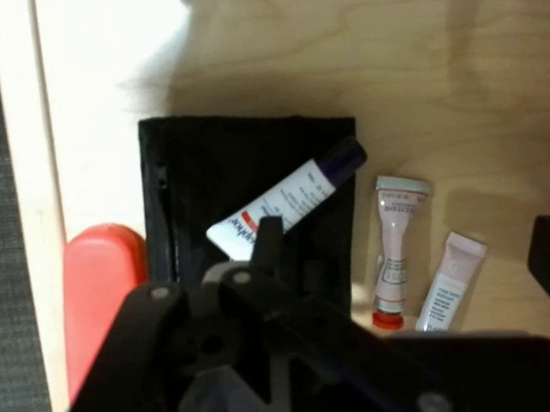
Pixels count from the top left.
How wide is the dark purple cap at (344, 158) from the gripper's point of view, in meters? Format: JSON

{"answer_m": 0.022}

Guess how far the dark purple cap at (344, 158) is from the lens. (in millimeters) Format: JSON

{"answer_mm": 213}

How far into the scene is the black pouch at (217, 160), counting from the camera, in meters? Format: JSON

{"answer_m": 0.214}

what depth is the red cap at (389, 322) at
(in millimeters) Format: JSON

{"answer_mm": 242}

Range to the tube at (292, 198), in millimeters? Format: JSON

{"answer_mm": 214}

